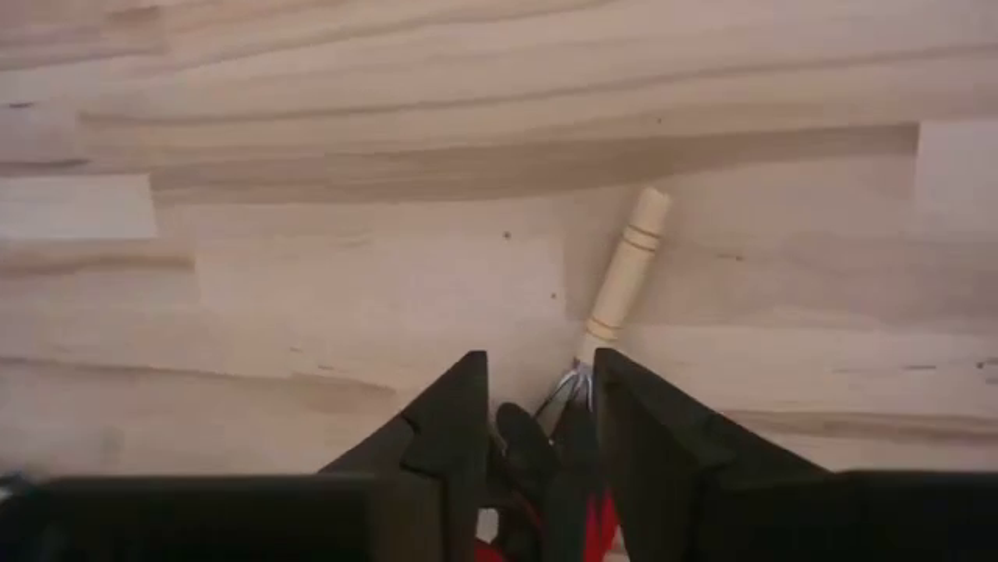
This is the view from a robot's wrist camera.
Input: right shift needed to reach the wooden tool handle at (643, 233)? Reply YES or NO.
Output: YES
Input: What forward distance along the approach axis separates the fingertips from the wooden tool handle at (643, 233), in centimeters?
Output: 13.1 cm
